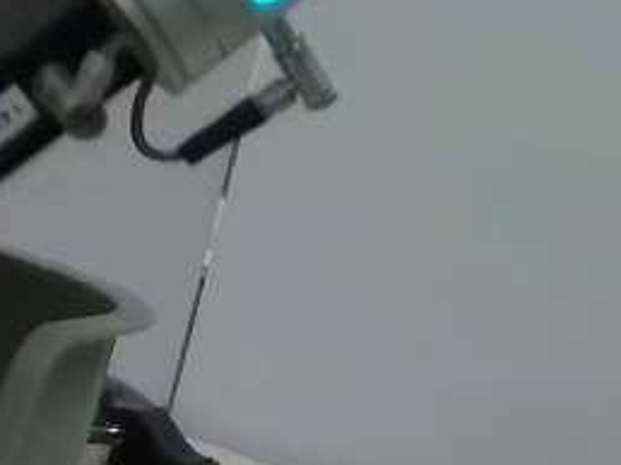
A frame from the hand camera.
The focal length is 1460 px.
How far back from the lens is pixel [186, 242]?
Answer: 995 millimeters
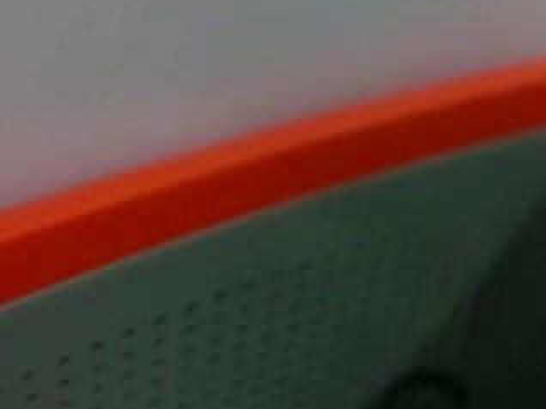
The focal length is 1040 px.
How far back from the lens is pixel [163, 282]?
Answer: 282 millimeters
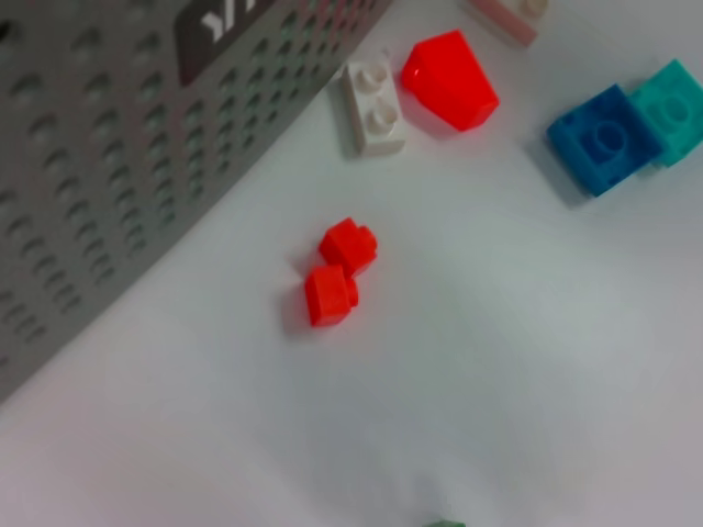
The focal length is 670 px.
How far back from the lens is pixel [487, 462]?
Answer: 212 millimeters
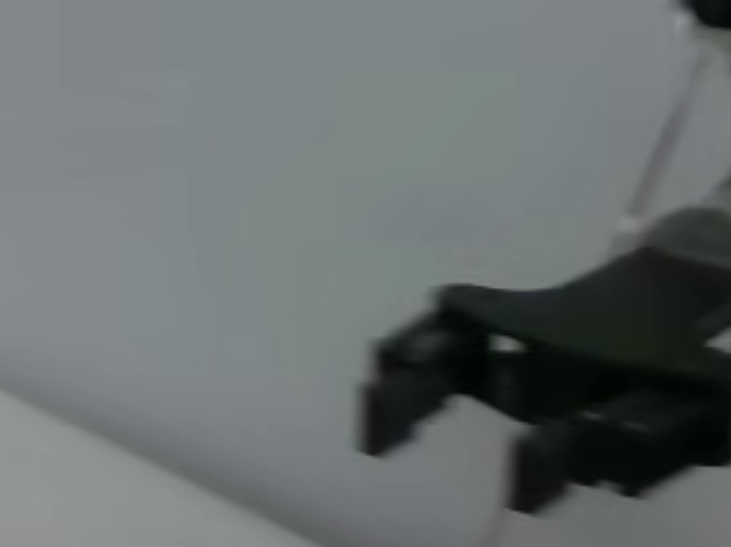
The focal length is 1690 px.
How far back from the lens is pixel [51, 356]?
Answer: 955 millimeters
